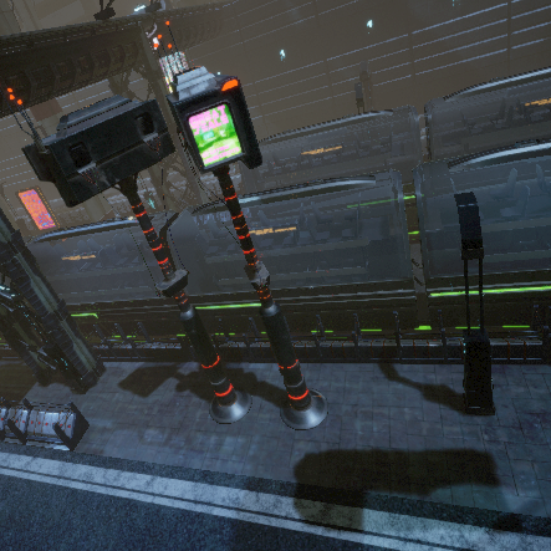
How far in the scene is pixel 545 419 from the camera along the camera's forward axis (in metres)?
10.5

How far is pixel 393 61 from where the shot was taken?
1190 inches

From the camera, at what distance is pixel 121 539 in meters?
10.2

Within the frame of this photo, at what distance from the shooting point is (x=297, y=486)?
10.4 metres

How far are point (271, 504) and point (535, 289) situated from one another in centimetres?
915

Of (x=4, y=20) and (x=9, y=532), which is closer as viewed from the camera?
(x=9, y=532)

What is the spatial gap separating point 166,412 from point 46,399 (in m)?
5.88

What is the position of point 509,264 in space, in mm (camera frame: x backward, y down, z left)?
(-12718, -380, -6765)

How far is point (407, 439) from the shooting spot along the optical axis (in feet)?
35.6

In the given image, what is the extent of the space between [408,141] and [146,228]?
78.1 feet

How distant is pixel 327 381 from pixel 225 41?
2946 cm

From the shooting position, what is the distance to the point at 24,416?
13930mm

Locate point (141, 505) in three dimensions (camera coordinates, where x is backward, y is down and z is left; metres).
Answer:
(-10.86, 6.28, 3.74)

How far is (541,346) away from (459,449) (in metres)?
3.58

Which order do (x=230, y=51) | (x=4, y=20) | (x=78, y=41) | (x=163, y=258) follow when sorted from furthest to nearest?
(x=230, y=51) → (x=4, y=20) → (x=78, y=41) → (x=163, y=258)

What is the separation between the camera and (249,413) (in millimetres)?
12569

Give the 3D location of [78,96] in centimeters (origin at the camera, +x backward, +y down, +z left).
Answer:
(-3622, -1769, 1945)

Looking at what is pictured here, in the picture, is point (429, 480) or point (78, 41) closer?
point (429, 480)

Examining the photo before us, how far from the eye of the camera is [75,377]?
14650 millimetres

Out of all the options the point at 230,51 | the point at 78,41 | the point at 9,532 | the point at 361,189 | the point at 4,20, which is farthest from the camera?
the point at 230,51

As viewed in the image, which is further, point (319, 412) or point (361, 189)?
point (361, 189)

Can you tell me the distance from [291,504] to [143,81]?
3581 centimetres

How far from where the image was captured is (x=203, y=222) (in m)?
25.1
